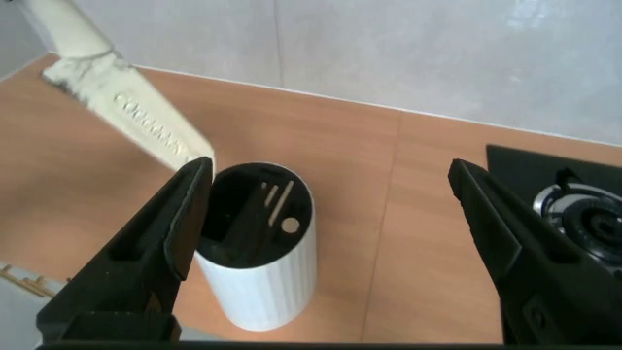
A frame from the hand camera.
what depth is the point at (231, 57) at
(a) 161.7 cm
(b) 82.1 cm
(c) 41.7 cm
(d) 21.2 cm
(b) 82.1 cm
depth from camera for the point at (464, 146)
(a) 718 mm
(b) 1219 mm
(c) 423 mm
(a) 718 mm
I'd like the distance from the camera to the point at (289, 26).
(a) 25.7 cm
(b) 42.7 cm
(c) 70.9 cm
(c) 70.9 cm
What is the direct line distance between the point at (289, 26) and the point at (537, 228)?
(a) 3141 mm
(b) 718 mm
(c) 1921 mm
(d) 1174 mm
(b) 718 mm
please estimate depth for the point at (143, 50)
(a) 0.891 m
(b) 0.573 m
(a) 0.891 m
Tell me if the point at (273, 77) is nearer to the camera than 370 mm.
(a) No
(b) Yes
(a) No
